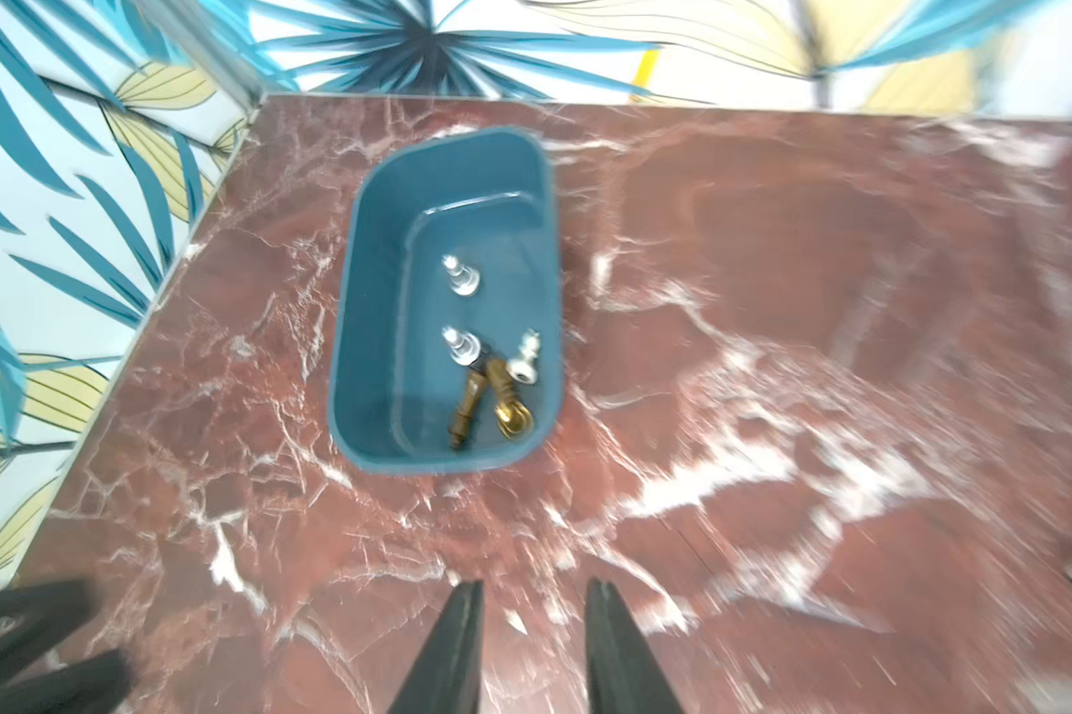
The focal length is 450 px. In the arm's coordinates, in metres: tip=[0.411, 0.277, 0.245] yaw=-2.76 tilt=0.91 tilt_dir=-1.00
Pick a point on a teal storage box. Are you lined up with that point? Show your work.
Teal storage box: pixel (358, 285)
Going straight down, the gripper lands at: (612, 578)
Gap right in the picture ≈ -0.180 m
Gap up in the picture ≈ 0.193 m
Picture right, in the arm's axes = (cos(yaw), sin(yaw)) = (cos(-2.76), sin(-2.76)) = (-0.928, -0.372)
Picture up, in the arm's axes = (-sin(yaw), cos(yaw)) = (0.372, -0.928)
Move = gap right × picture right + gap up × picture up = -0.180 × (-0.928, -0.372) + 0.193 × (0.372, -0.928) = (0.239, -0.112) m
New position = tip + move = (0.411, 0.277) + (0.239, -0.112) = (0.650, 0.165) m
Distance to move = √(0.239² + (-0.112)²) = 0.264 m
Lined up (within 0.02 m)? 0.264 ≥ 0.02, so no
